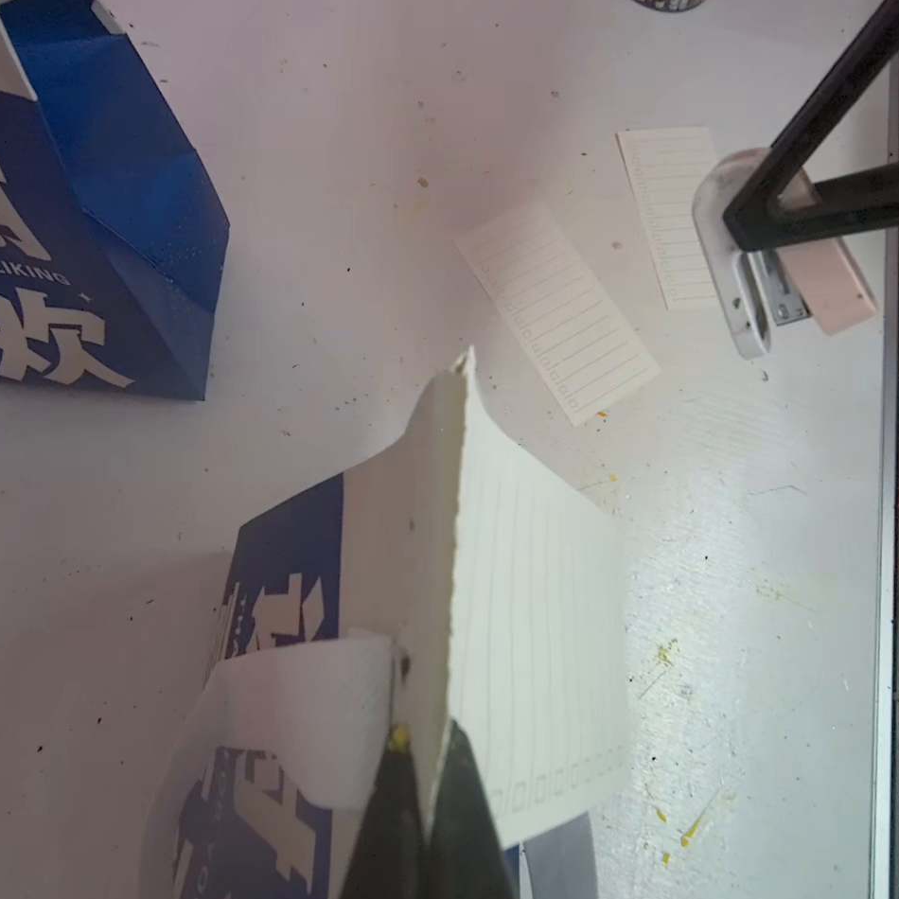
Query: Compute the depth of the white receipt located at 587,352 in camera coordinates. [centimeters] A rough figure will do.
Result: 40 cm
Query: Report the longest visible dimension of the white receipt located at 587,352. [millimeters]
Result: 137 mm
